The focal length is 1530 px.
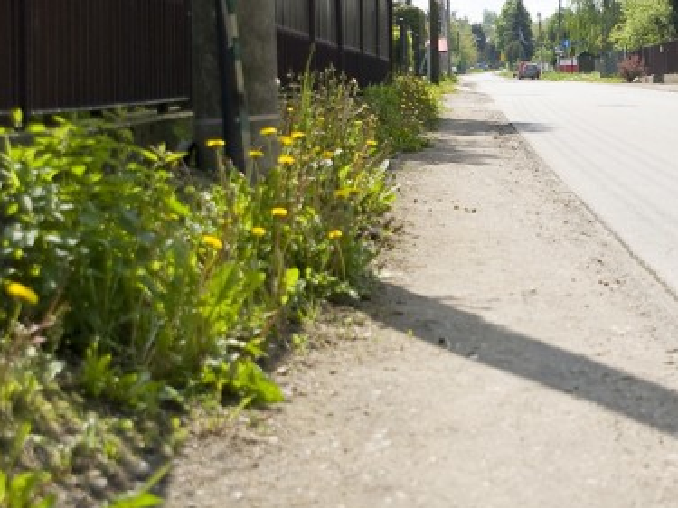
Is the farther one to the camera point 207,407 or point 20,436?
point 207,407

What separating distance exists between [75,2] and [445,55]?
68267 millimetres

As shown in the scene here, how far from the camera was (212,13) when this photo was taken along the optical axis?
7920mm

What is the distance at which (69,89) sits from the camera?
7122mm

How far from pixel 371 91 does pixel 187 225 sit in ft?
36.6

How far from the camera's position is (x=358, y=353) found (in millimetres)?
5834

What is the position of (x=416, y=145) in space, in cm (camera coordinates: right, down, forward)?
(86, -120, 1683)

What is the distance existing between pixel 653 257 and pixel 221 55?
2679 millimetres

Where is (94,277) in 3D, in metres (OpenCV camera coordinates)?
(-0.77, 0.07, 4.95)

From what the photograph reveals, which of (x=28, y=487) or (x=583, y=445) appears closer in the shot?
(x=28, y=487)

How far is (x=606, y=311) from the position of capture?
22.0 feet

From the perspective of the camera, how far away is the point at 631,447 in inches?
178

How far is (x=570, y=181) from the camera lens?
13695 millimetres

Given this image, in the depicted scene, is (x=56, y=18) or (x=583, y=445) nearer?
(x=583, y=445)

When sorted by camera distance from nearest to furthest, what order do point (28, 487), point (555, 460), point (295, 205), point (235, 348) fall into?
point (28, 487) < point (555, 460) < point (235, 348) < point (295, 205)

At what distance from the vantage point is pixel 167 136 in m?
8.73

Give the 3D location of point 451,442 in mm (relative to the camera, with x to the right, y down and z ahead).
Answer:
(338, 567, 4611)

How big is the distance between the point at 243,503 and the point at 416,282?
3553mm

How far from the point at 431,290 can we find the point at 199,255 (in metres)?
1.79

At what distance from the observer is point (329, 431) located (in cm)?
476

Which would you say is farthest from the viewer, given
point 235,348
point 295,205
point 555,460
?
point 295,205

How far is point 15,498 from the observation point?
10.2 feet

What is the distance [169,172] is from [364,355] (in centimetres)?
103
